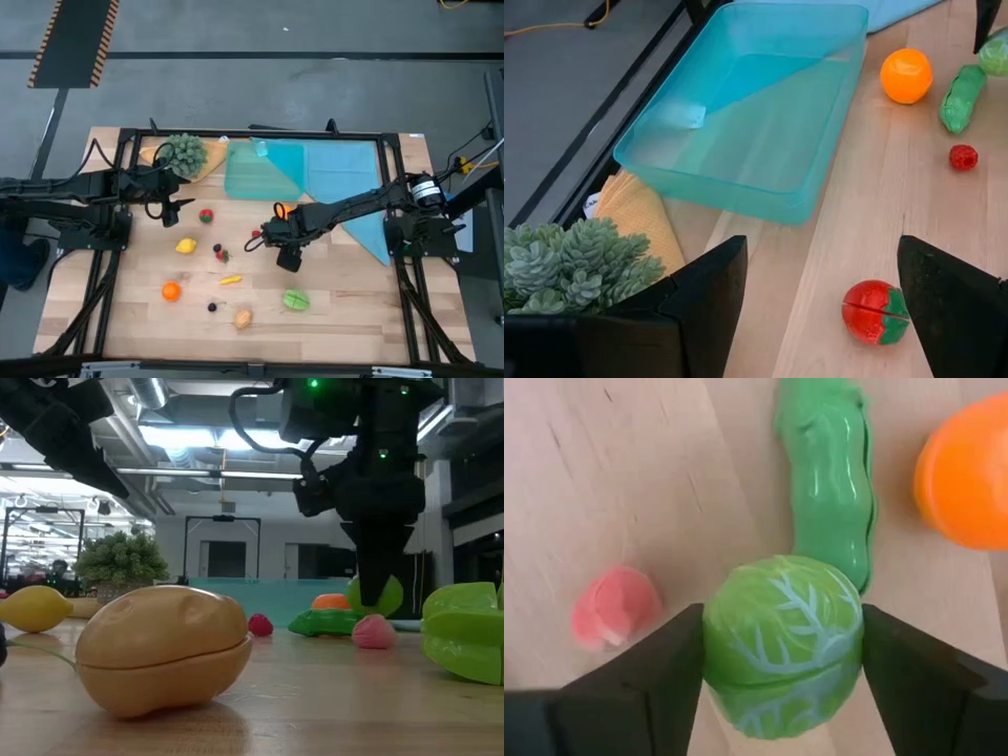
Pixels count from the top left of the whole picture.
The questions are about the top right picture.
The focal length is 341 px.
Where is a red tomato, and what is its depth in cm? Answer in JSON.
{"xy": [876, 313], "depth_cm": 22.5}
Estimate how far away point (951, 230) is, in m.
0.287
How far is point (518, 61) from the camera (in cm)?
227.1
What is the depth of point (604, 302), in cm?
18.0
